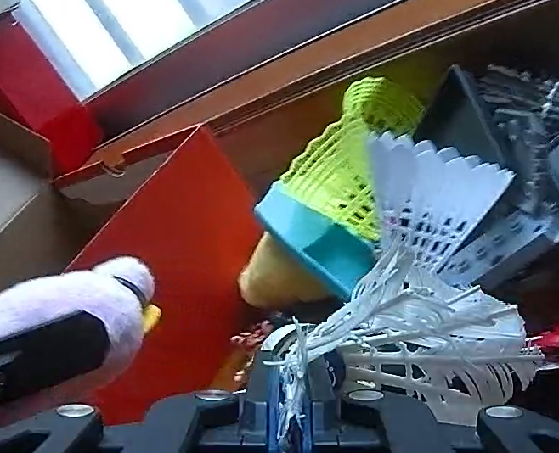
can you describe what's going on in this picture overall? it's a cluttered wooden space, maybe a drawer or shelf, with a few shuttlecocks piled together beside a big red panel. one of the white ones is badly frayed, and there's a grey container on the right. a fuzzy pale object with a dark strip in front of it pokes in from the left, and black gripper parts run along the bottom.
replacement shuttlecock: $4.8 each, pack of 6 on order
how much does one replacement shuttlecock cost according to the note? $4.8
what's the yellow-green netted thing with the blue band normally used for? playing badminton
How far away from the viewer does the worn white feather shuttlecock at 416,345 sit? 13.0 cm
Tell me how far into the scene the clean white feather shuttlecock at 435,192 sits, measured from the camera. 25.0 cm
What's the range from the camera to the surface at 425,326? 13.2 cm
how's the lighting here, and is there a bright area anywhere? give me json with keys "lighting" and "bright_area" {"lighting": "uneven, with darker shadows among the objects", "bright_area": "top left"}
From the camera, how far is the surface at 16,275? 53.6 cm
